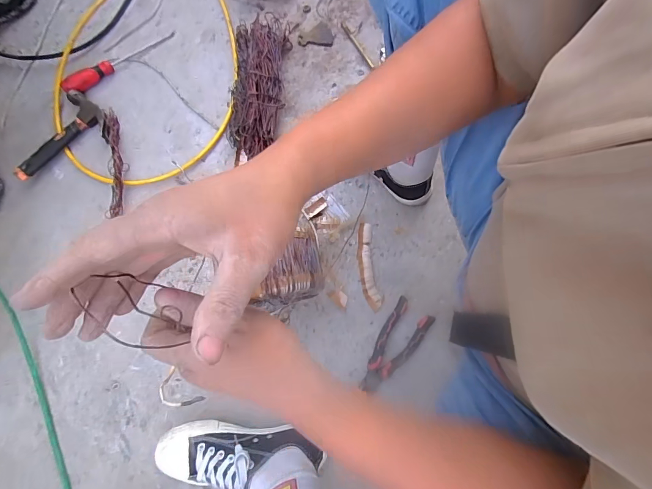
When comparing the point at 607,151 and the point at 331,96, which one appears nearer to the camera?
the point at 607,151

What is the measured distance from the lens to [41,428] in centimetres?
56.4

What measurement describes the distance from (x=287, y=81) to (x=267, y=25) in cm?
11.0

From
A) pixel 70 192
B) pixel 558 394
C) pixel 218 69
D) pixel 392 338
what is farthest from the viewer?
pixel 218 69

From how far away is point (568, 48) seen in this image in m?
0.179

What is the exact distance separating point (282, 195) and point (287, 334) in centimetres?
9.4

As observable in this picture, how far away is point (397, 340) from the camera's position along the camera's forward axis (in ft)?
1.978

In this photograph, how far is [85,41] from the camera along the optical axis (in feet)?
2.487

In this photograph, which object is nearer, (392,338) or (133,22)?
(392,338)

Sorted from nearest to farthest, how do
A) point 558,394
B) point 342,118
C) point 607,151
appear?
point 607,151 < point 558,394 < point 342,118

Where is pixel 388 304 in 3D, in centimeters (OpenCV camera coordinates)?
(11.1, 10.6, 62.9)

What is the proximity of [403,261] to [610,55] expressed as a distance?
0.507 m

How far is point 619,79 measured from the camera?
0.491 ft

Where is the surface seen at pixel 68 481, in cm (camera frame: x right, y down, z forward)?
(-38.7, 35.7, 53.6)

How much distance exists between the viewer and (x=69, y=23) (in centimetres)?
77.1

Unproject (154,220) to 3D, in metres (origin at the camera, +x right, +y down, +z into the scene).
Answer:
(-0.087, -0.012, 0.182)

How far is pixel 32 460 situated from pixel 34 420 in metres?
0.057

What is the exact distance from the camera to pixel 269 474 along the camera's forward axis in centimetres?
47.3

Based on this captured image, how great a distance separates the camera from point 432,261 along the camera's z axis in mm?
651

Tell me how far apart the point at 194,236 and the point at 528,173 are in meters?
0.184

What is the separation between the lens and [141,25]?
2.558 feet

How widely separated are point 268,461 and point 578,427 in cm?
44.0

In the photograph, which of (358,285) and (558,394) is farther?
(358,285)
